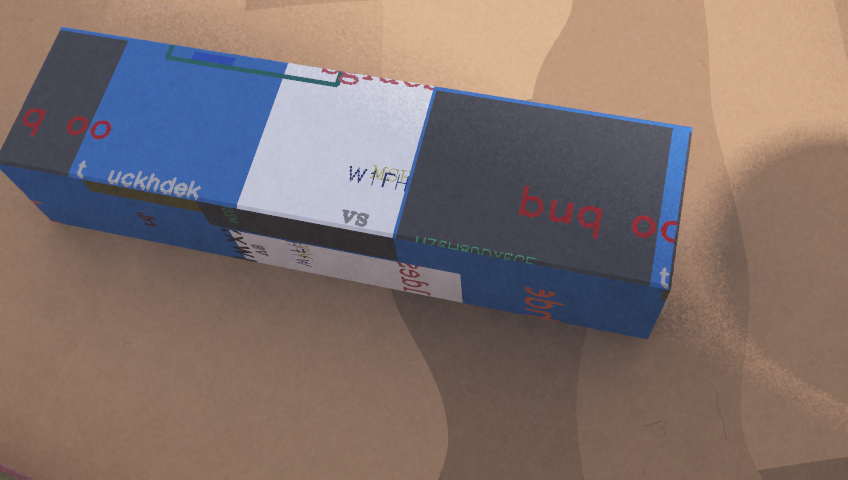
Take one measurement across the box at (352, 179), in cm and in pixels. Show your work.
Physical size ≈ 17.9 cm
Edges: (13, 123), (677, 234)
Apparent size = √((677 - 13)² + (234 - 123)²) = 673 px
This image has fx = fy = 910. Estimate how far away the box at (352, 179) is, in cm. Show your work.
Distance from the camera = focal length × physical size / apparent size = 910 × 17.9 / 673 = 24.2 cm
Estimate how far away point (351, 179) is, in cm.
23.4
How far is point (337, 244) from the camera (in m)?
0.239
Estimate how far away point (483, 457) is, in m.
0.238
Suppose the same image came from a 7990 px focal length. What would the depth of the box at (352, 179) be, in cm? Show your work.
Distance from the camera = focal length × physical size / apparent size = 7990 × 17.9 / 673 = 212.5 cm
